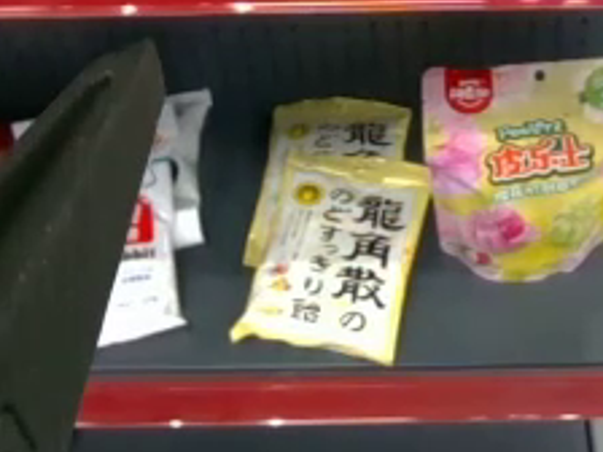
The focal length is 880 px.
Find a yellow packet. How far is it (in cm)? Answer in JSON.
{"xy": [329, 289], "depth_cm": 72.3}
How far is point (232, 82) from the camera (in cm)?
87.8
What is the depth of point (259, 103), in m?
0.893
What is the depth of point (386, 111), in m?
0.859
